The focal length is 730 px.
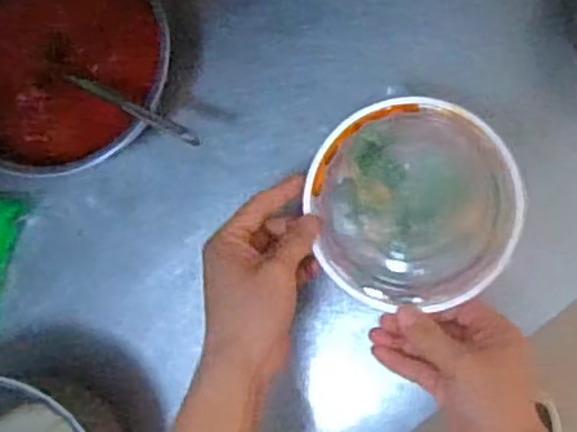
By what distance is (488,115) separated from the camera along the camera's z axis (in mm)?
631

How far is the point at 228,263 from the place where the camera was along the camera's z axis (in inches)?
19.60

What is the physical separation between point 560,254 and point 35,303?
465mm

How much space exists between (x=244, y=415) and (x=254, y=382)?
0.072 feet

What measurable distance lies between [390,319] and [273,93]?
242mm

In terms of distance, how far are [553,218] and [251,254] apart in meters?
0.29

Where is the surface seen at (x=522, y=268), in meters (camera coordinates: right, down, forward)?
(0.204, 0.046, 0.620)

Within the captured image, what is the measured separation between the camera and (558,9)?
0.62 m

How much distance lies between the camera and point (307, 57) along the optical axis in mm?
649

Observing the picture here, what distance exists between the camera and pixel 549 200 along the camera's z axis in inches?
24.74

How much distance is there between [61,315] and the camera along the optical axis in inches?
26.09

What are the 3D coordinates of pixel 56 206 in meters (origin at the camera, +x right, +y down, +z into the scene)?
(-0.206, -0.009, 0.667)

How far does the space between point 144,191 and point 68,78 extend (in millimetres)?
119

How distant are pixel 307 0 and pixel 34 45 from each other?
0.24m

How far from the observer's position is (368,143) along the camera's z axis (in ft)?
1.76

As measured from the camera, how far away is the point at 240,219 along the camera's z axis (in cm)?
52.7

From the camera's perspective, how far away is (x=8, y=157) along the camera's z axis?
25.82 inches

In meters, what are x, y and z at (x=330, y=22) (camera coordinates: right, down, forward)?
(0.038, -0.172, 0.641)
